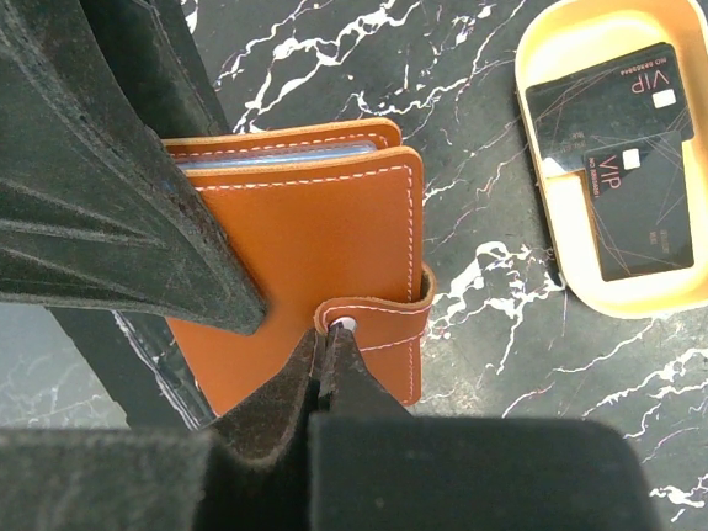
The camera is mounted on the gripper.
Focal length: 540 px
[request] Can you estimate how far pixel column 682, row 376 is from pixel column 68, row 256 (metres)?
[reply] roughly 0.357 metres
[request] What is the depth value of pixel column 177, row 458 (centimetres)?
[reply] Somewhere near 3.3 centimetres.
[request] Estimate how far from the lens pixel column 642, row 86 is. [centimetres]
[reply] The camera is 31.7 centimetres from pixel column 642, row 86.
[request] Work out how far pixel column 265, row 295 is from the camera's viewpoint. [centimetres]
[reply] 14.2 centimetres.
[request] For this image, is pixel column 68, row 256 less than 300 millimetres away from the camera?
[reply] Yes.
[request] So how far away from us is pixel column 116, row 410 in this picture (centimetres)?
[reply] Its depth is about 46.5 centimetres.
